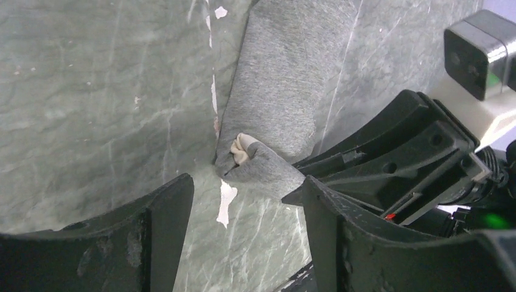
Q: how far are the fingertips from the white fleck at (228, 191), in cm? Reply in plain English.
approx 5.4 centimeters

